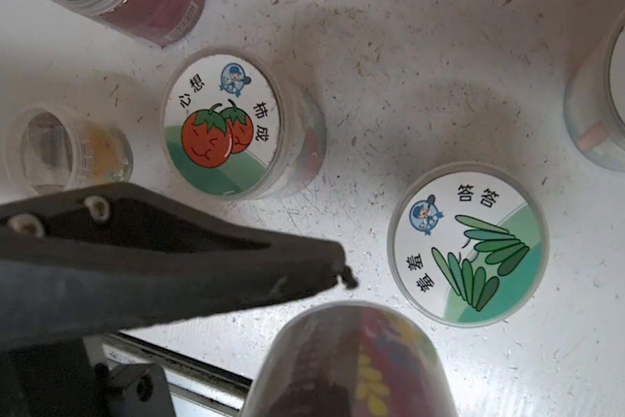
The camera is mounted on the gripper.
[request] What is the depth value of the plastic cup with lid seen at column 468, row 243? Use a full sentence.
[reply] Looking through the camera, the plastic cup with lid seen at column 468, row 243 is about 24.4 cm away.
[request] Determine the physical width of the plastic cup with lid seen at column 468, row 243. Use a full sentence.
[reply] In reality, the plastic cup with lid seen at column 468, row 243 is 8.1 cm wide.
